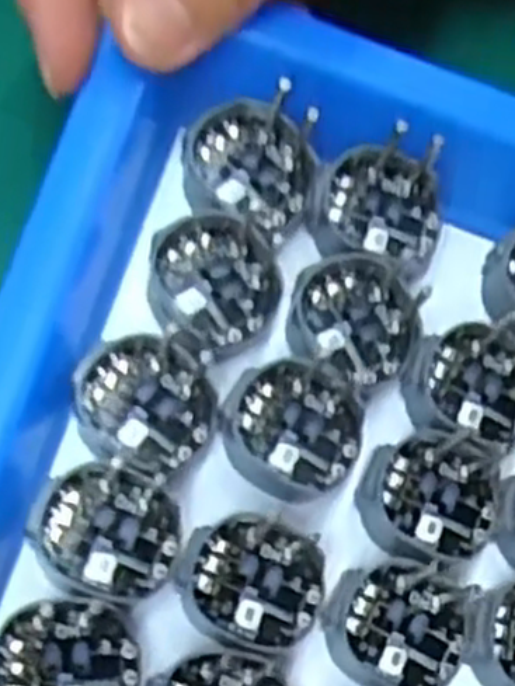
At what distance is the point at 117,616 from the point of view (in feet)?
0.672

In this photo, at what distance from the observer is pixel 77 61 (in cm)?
22.2

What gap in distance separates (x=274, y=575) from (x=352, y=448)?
1.22 inches

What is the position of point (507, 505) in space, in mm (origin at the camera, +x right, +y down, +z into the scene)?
(52, 34, 227)

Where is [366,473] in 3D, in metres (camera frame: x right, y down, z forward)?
(0.023, 0.027, 0.224)

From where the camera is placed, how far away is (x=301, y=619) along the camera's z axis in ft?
0.691

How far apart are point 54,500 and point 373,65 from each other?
11.2 centimetres

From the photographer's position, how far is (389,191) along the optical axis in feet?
0.813

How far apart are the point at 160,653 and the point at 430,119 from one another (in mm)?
125

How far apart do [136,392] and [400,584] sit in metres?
0.065

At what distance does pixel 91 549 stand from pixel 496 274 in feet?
0.351

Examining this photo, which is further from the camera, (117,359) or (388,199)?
(388,199)

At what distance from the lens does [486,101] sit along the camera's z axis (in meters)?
0.240

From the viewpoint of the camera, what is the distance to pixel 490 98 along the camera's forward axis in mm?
240

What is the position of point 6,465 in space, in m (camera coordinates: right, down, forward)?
(-0.050, 0.025, 0.222)

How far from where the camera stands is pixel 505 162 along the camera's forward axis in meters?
0.244

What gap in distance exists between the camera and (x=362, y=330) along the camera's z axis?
236 mm

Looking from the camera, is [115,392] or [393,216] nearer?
[115,392]

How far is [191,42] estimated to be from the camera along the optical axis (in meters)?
0.225
